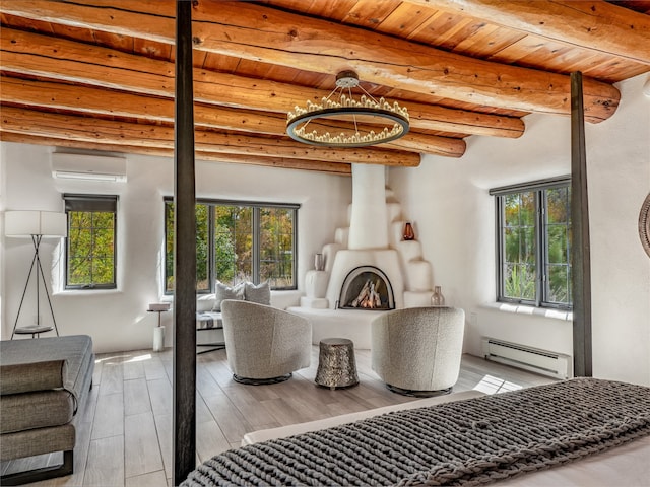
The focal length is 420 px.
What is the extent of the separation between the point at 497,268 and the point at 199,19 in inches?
161

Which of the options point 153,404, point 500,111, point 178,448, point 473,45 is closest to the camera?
point 178,448

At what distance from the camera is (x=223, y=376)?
4.15 m

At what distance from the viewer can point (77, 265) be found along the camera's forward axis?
5.27 meters

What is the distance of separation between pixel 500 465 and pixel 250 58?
7.97 ft

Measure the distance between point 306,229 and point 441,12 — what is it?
4.34m

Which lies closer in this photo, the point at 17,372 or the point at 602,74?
the point at 17,372

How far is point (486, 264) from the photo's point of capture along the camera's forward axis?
4934 mm

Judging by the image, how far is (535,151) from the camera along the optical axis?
13.7 feet

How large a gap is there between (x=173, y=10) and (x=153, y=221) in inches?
144

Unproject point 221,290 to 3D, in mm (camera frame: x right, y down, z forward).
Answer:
(-1367, 626, 5566)

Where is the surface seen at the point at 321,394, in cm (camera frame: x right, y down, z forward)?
(-3, 130, 362)

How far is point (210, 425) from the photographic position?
9.75ft

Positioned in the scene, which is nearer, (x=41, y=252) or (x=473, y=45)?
(x=473, y=45)

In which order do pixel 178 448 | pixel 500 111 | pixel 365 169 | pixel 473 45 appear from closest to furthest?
pixel 178 448 < pixel 473 45 < pixel 500 111 < pixel 365 169

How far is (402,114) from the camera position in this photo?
3.04 m

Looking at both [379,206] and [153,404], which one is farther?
[379,206]

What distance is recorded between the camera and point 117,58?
113 inches

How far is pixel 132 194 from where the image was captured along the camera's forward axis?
5.38m

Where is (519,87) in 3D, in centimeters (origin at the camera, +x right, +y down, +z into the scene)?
(148, -118, 319)

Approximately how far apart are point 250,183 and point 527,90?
12.8 feet

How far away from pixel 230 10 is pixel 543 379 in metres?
4.01

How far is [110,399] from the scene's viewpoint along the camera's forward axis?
138 inches
